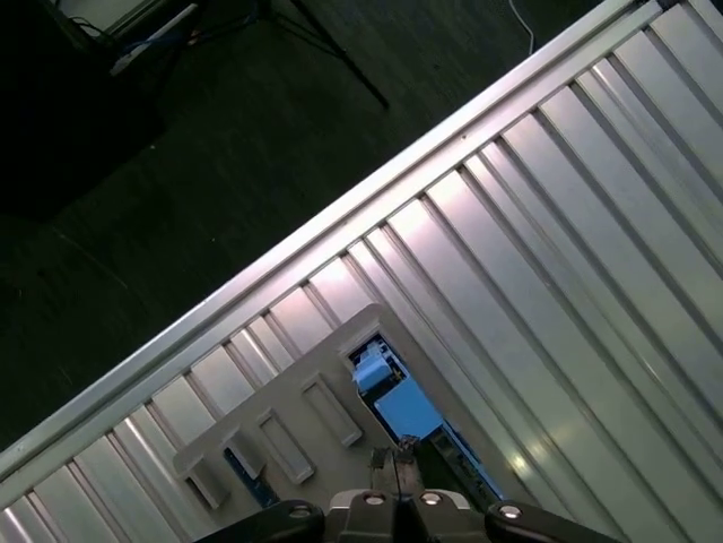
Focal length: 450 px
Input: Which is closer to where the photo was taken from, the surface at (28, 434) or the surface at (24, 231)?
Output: surface at (28, 434)
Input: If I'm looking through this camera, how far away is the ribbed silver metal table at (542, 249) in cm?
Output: 35.9
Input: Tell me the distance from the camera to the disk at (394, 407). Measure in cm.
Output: 20.0
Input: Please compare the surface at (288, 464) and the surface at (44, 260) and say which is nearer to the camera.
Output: surface at (288, 464)
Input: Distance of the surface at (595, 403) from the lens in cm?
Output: 35.2
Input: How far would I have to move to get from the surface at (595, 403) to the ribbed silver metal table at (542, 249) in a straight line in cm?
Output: 12.9
